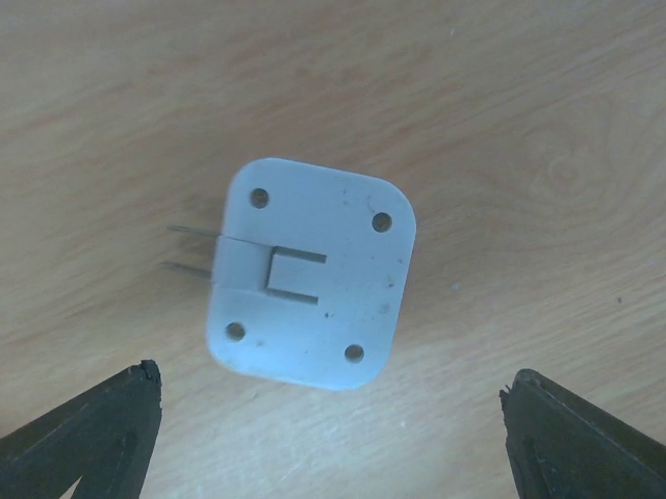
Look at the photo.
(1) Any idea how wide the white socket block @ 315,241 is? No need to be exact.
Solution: I'd estimate 6 centimetres.
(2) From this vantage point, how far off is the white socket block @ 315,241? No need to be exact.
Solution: The depth is 12 centimetres.
